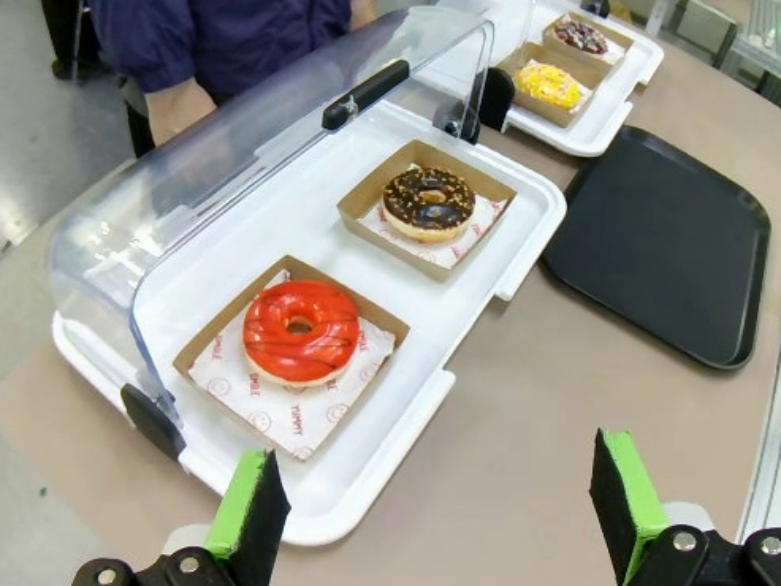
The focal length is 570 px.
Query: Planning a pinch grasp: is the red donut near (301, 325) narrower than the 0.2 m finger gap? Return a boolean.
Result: True
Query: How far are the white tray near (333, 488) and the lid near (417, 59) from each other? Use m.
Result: Straight line: 0.356 m.
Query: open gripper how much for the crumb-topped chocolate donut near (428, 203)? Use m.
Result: The crumb-topped chocolate donut near (428, 203): about 0.093 m.
